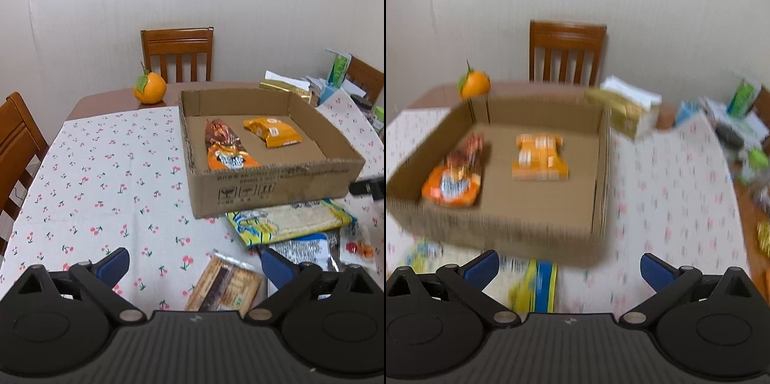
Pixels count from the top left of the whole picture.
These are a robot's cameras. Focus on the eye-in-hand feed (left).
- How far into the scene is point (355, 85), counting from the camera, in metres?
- 1.050 metres
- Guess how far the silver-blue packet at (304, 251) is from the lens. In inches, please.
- 8.4 inches
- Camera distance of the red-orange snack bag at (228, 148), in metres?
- 0.315 metres
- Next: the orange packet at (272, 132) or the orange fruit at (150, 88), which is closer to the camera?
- The orange packet
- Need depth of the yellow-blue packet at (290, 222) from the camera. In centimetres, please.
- 24.1 centimetres
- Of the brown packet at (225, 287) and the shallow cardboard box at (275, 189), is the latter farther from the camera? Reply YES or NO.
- YES
